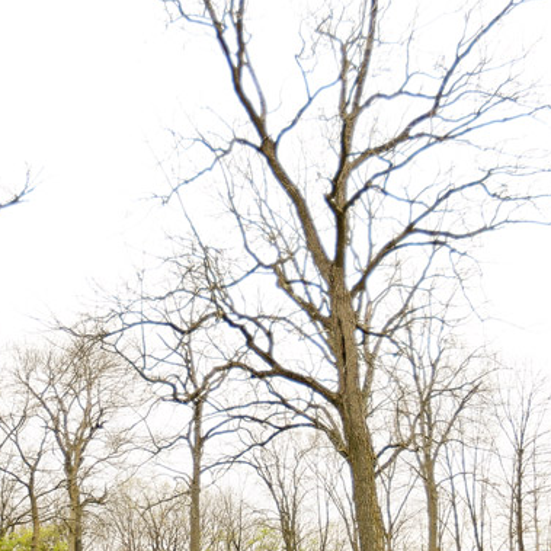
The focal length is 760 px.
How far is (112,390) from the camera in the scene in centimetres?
3535

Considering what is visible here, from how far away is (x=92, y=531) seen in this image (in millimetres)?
46786

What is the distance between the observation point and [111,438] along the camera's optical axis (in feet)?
105

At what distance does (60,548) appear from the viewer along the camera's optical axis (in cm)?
5074

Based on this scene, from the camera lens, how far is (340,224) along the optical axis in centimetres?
1545

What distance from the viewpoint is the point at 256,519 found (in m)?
56.7

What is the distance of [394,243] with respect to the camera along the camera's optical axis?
15842mm

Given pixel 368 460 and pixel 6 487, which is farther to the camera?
pixel 6 487

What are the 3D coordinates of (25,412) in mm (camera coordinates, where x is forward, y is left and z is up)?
(36330, 12213, -6686)

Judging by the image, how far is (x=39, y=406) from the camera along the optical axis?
3669 cm

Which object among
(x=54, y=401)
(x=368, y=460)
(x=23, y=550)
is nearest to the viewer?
(x=368, y=460)

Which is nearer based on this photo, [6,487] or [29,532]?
[29,532]

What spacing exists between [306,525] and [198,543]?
33960 mm

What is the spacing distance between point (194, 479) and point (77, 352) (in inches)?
619

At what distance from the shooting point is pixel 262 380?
15.6 metres

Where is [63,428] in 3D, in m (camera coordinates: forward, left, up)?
(36.97, 10.54, -7.59)

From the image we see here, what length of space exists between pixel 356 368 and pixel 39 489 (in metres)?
28.4

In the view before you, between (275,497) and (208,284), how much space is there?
4361 centimetres

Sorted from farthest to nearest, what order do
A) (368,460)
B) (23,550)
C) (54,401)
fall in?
(23,550) → (54,401) → (368,460)

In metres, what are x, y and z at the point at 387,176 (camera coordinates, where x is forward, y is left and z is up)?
(16.01, -2.28, 2.00)

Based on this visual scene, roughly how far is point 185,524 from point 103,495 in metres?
33.5

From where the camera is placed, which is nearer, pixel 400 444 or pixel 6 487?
pixel 400 444

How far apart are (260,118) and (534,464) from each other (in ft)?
141
